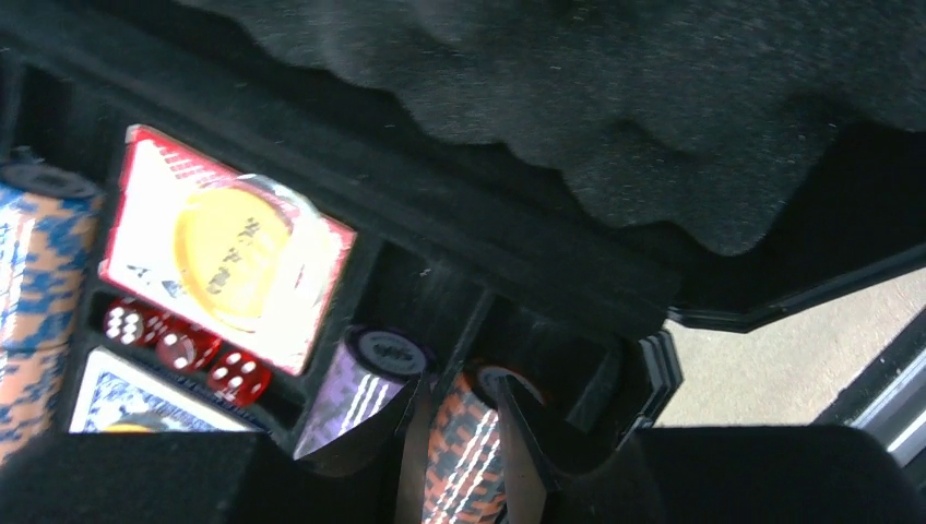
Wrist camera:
Input: Side offset from my fingertips to the red deck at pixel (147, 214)? In mm, please. Roughly is fine.
Output: left: 121 mm
Input: What's the approach distance from the fingertips to the yellow round disc? In mm, please. Roughly is fine.
Output: 46 mm
Input: Could you work out how far sideways the hand has to go to line up with the yellow round disc? In mm, please. Roughly is fine.
Output: left: 83 mm
